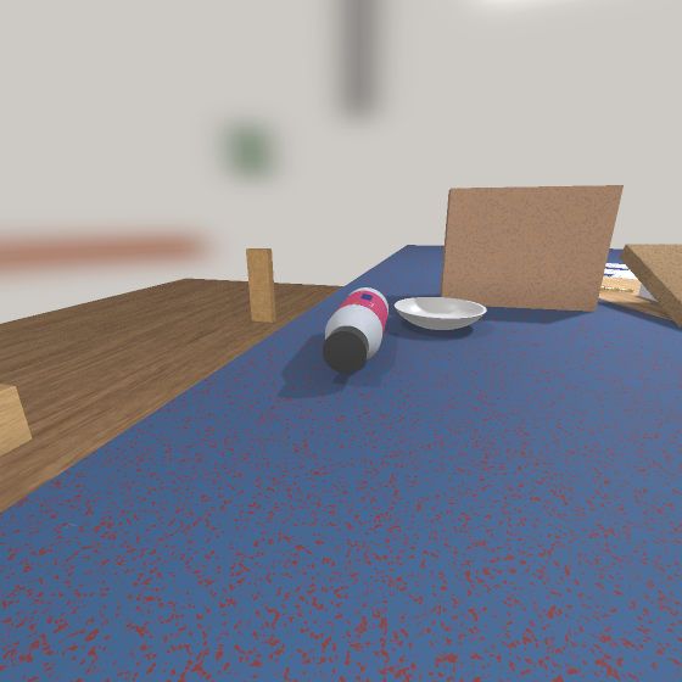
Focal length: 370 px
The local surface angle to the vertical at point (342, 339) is 1 deg.
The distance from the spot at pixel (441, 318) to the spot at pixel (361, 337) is 12.4 cm.
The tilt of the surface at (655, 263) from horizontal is 22 deg.
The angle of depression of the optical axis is 19 deg.
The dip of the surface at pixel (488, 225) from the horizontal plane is 90 deg.
